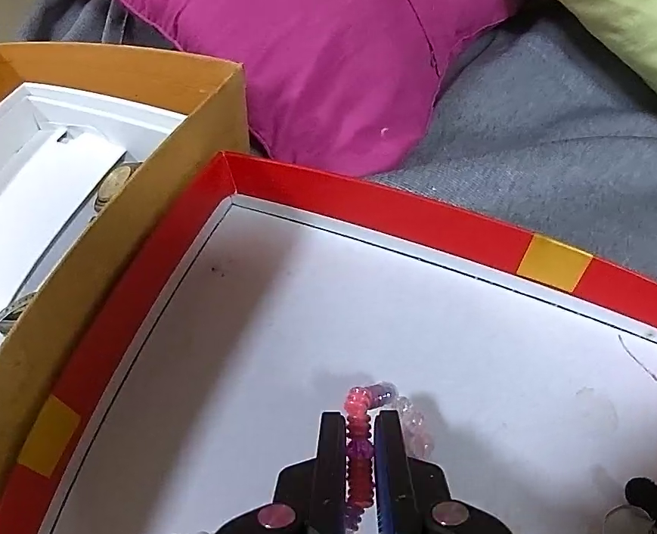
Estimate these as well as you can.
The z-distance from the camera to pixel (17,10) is 0.25 m.
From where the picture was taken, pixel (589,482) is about 0.13 m away.
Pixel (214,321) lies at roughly 0.17 m from the camera.
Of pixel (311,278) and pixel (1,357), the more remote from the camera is pixel (311,278).
